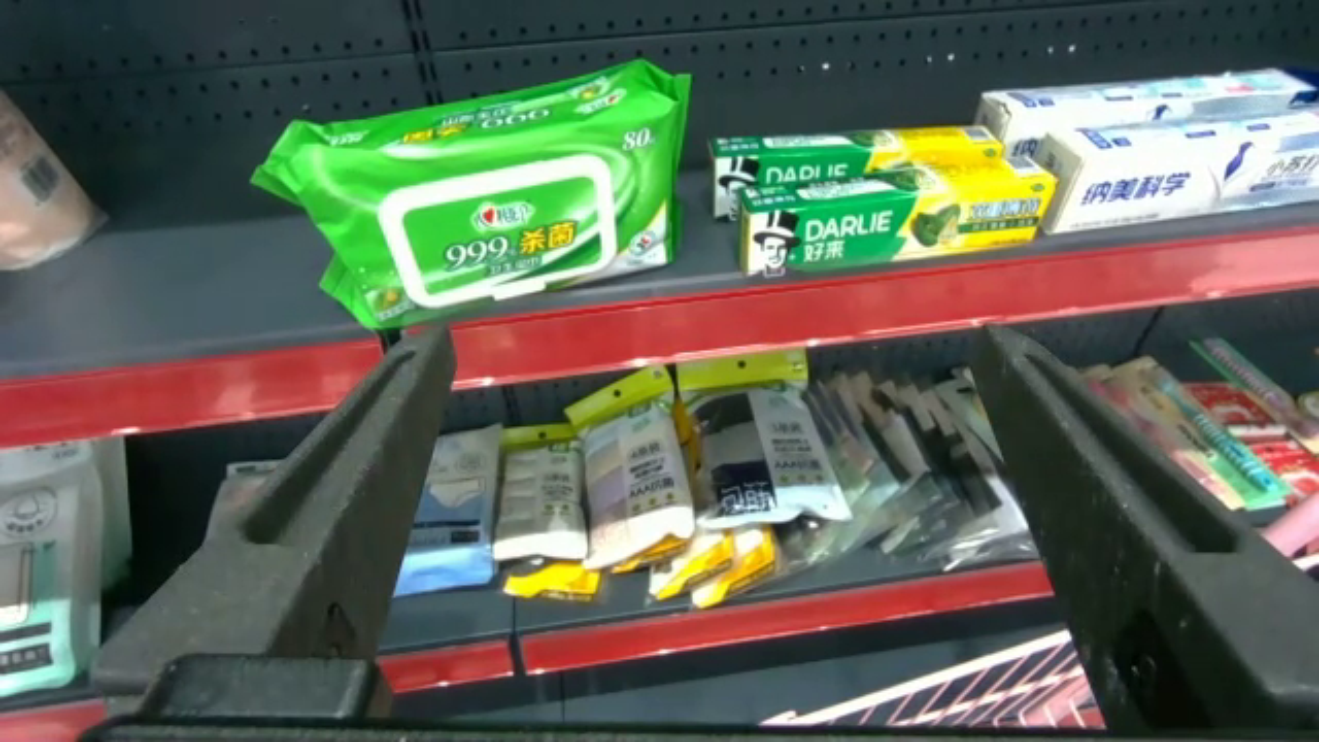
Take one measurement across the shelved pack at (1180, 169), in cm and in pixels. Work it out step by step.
Physical size ≈ 6.1 cm
Opposite edges: (1176, 122), (1185, 214)
Apparent size = √((1185 - 1176)² + (214 - 122)²) = 92 px
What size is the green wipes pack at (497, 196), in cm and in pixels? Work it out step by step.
Physical size ≈ 18.9 cm
Opposite edges: (319, 229), (676, 164)
Apparent size = √((676 - 319)² + (229 - 164)²) = 363 px
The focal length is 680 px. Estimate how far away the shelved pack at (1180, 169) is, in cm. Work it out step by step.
Depth = focal length × physical size / apparent size = 680 × 6.1 / 92 = 45.1 cm
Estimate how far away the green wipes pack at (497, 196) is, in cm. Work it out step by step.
Depth = focal length × physical size / apparent size = 680 × 18.9 / 363 = 35.4 cm
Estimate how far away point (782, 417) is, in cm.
78.3
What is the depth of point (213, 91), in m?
0.570
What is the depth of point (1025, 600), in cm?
93.1
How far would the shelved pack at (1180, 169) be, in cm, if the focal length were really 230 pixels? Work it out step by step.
Depth = focal length × physical size / apparent size = 230 × 6.1 / 92 = 15.2 cm
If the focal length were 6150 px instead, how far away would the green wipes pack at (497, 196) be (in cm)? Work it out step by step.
Depth = focal length × physical size / apparent size = 6150 × 18.9 / 363 = 320.2 cm
